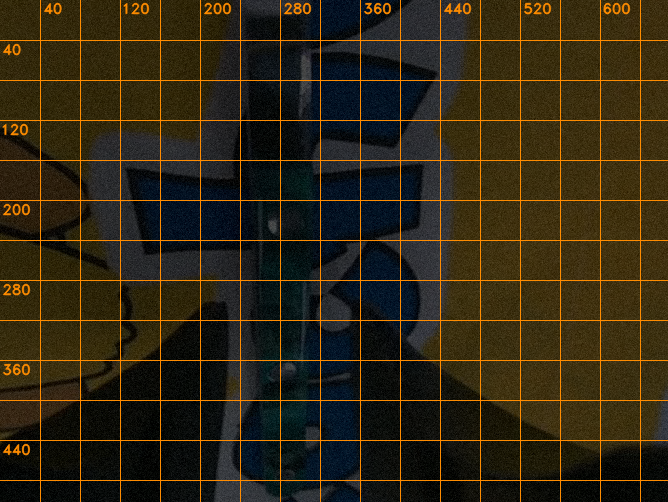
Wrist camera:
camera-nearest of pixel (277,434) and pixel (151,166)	Pixel (151,166).
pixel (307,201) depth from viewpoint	13 centimeters.
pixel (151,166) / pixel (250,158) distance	2 centimeters.
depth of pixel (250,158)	13 centimeters.
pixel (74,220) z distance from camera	13 centimeters.
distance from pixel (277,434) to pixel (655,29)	14 centimeters.
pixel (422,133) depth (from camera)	15 centimeters.
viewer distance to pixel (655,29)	15 centimeters.
